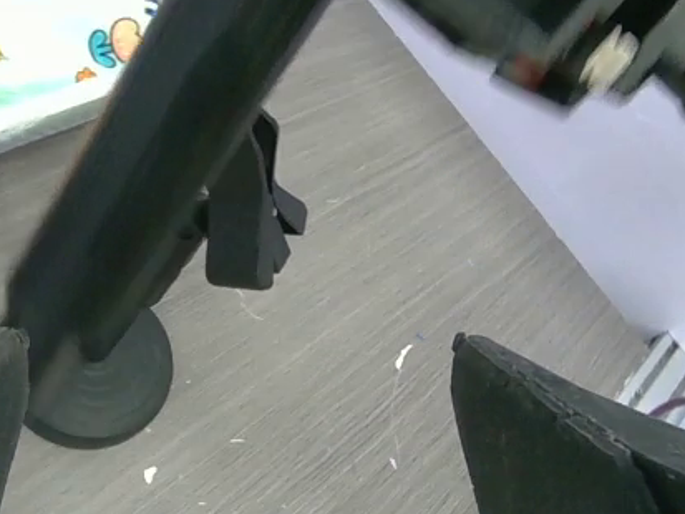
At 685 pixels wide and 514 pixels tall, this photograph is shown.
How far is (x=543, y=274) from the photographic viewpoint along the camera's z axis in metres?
0.73

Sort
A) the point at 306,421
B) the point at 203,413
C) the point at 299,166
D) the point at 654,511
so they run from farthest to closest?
the point at 299,166 → the point at 306,421 → the point at 203,413 → the point at 654,511

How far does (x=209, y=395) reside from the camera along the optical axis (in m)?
0.47

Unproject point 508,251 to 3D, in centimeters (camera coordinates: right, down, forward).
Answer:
(15.8, -0.6, 72.4)

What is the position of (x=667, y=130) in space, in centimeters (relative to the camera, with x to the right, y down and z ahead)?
(30.3, -11.9, 71.7)

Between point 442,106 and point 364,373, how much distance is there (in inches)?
13.73

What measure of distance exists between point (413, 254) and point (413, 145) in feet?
0.43

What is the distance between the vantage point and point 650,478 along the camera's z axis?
0.08 metres

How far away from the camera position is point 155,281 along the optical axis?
0.614 ft

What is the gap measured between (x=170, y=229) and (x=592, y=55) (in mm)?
101

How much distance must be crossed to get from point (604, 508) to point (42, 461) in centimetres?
37.6

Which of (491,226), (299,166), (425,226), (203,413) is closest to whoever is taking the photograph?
(203,413)

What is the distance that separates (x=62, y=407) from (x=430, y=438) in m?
0.28

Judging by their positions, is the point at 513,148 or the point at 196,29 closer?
the point at 196,29

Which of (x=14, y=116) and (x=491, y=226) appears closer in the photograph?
(x=14, y=116)

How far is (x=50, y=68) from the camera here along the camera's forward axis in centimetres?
45.3

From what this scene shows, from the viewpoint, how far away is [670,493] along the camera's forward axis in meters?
0.08

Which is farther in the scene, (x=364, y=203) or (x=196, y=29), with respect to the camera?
(x=364, y=203)

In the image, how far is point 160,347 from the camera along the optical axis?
45.3 centimetres

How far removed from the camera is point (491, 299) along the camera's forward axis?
676 millimetres

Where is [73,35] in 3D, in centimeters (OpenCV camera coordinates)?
(-18.3, -15.1, 46.9)

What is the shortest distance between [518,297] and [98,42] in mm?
437

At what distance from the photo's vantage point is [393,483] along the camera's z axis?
0.52 meters
